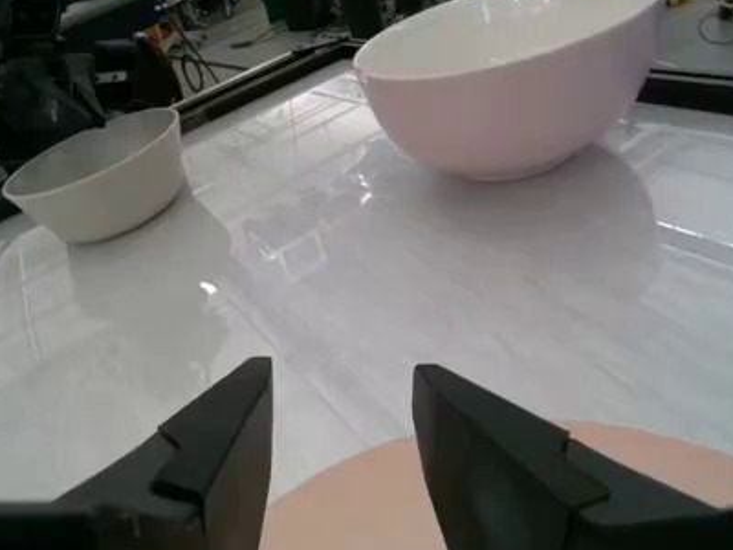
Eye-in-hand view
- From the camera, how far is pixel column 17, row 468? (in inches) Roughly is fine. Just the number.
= 11
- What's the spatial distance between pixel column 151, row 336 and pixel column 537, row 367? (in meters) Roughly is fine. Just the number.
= 0.23
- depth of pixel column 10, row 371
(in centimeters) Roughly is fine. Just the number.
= 37
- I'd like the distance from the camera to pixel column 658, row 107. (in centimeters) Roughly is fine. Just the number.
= 45
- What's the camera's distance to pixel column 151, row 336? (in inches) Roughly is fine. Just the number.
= 14
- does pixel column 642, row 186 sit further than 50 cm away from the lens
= No.
